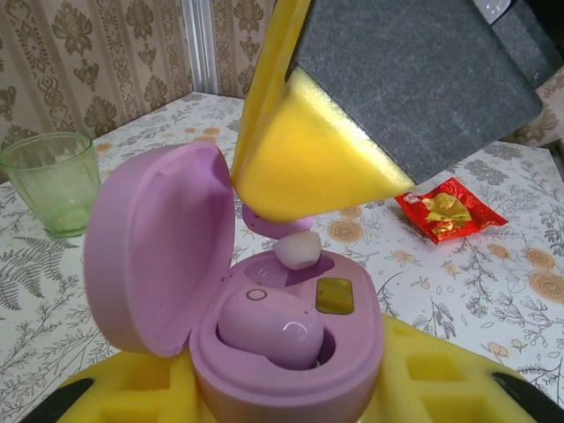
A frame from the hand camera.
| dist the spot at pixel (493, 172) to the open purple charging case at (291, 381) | 54.6 cm |
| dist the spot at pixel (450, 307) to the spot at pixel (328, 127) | 29.4 cm |
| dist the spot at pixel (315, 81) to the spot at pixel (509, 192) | 49.4 cm |
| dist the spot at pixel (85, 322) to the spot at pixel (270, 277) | 26.1 cm |
